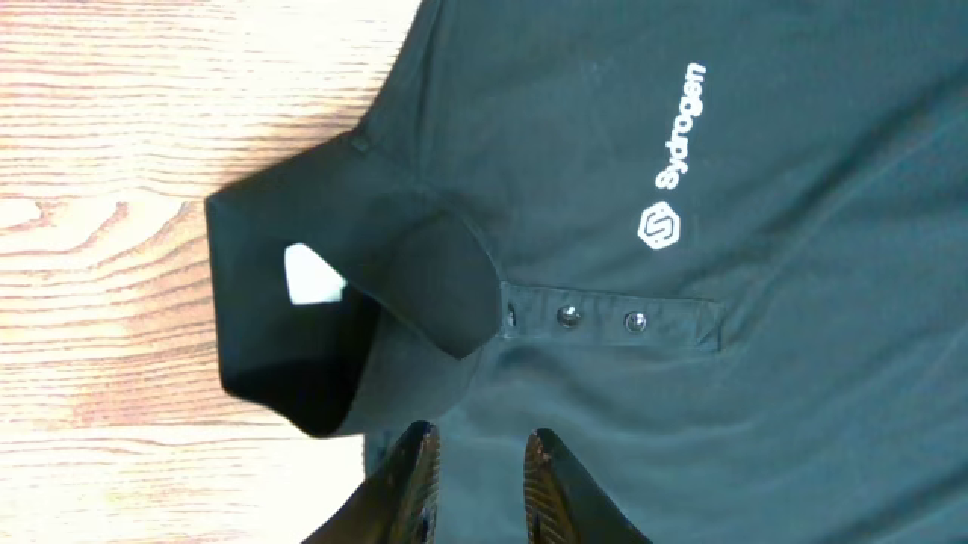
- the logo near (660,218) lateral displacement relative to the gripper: right: 0.095 metres
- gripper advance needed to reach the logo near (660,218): 0.181 metres
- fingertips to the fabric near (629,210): 0.197 metres
